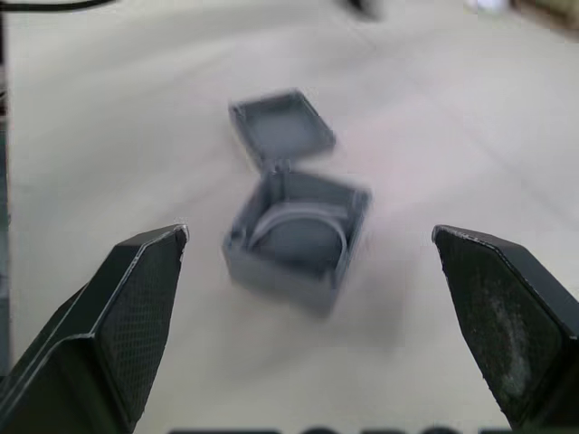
(1) distance from camera to the lid at (281, 127)?
Solution: about 0.304 metres
(2) Straight-line distance, the lid at (281, 127) to the box at (295, 237)?
Solution: about 0.139 metres
(3) Tell me how far into the scene the box at (295, 237) sits, measured from the camera.
Solution: about 0.196 metres
(4) Depth of the point at (132, 409) from the viewer?
Solution: about 0.068 metres
(5) what is distance of the point at (284, 252) to the camera
Solution: about 0.192 metres
